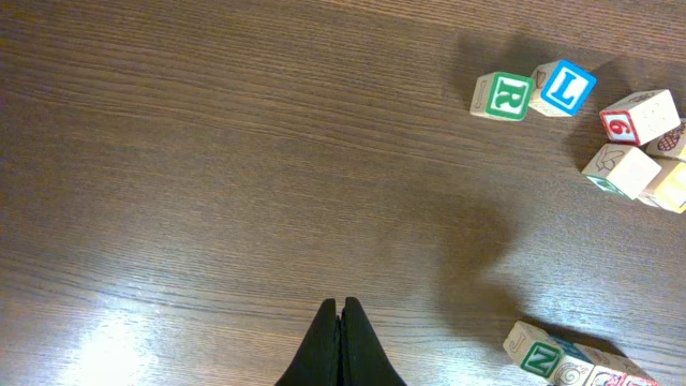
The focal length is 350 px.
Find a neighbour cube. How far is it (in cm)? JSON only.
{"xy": [641, 117], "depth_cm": 25.1}
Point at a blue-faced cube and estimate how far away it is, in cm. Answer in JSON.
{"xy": [563, 80], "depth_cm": 24.4}
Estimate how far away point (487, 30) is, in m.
0.266
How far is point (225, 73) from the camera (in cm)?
26.9
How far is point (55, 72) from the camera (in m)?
0.266
